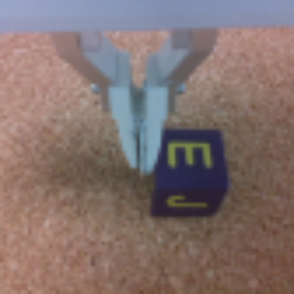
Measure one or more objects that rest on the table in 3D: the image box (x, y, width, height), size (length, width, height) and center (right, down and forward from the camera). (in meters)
purple letter cube: [150, 130, 78, 87]; [0.034, 0.030, 0.044]; [0.019, 0.016, 0.189] m

